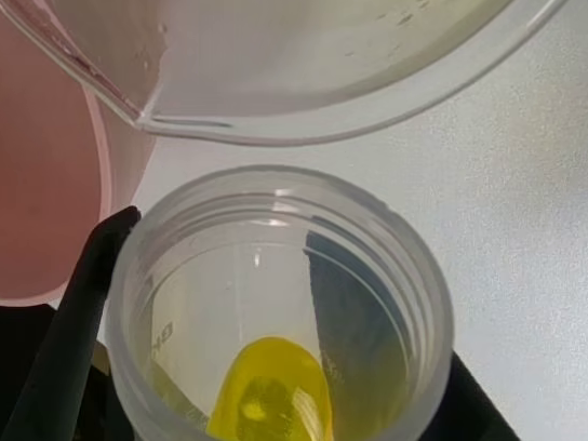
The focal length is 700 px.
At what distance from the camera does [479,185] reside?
20.7 cm

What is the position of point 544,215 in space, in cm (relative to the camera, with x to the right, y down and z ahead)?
(6.7, -0.1, 20.5)

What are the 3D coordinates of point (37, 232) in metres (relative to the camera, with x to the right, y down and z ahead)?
(-0.082, 0.004, 0.213)

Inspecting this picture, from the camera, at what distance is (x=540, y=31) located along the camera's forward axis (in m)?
0.177

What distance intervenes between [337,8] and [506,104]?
0.164ft

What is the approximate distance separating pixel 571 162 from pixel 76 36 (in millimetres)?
130

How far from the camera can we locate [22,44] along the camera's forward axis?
226 mm

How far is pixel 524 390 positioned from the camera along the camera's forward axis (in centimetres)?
24.9

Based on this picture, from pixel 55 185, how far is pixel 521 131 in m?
0.140

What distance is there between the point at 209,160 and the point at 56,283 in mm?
79

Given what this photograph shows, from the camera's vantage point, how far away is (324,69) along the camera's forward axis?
20.5cm

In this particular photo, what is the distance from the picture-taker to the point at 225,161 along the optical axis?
0.804 feet

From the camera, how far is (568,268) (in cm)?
21.3

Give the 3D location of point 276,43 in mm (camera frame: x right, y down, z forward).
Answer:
(-6, -51, 207)

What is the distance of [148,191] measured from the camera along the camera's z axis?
273mm

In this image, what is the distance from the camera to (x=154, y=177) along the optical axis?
268mm
